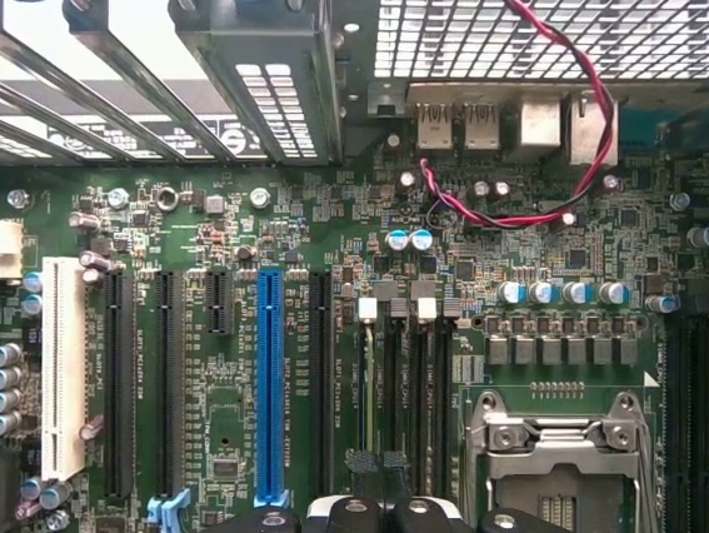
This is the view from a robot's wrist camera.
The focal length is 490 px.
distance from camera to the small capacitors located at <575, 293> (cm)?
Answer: The small capacitors located at <575, 293> sits about 19.4 centimeters away.
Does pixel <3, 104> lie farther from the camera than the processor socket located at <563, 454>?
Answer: no
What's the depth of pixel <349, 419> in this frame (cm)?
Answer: Estimated at 20.2 centimeters.
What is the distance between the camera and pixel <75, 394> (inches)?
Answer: The depth is 7.7 inches.
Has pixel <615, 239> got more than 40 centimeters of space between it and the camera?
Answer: no
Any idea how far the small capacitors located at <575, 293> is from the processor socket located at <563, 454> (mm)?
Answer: The distance is about 64 millimeters.
